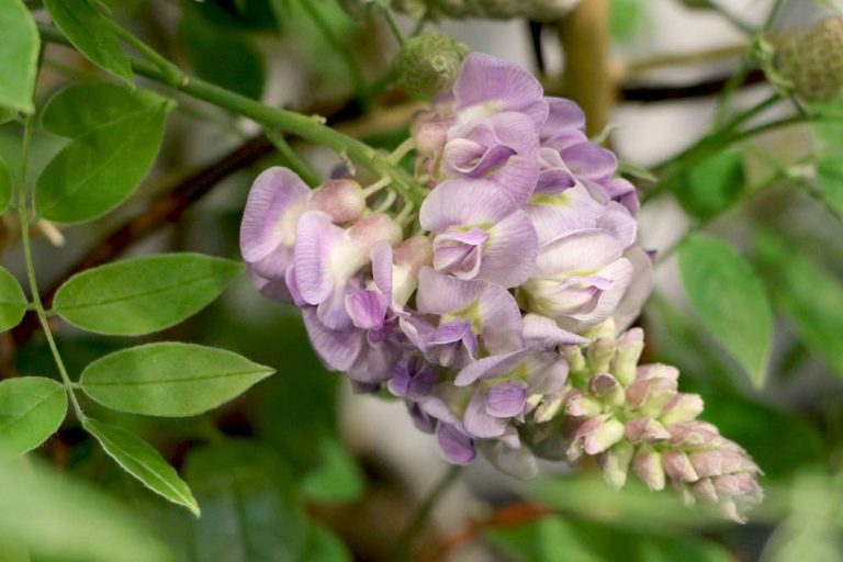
Is it the case that the drooping flower raceme near (495, 291) lies farther from the camera than pixel (725, 171)? Reply YES or NO.
=> NO.
Find the distance between the green leaf near (169, 380) and the pale lilac petal near (465, 204).
=> Around 6.2 centimeters.
What's the distance from my viewpoint to the pale lilac petal near (465, 204)?
=> Around 25.2 centimeters.
which one is more distant pixel (33, 396) or pixel (839, 81)
=> Pixel (839, 81).
what depth is the green leaf near (169, 380) at
=> Around 26.1 centimeters.
how far away is pixel (351, 276) from the camera in this shot
=> Around 26.0 centimeters.
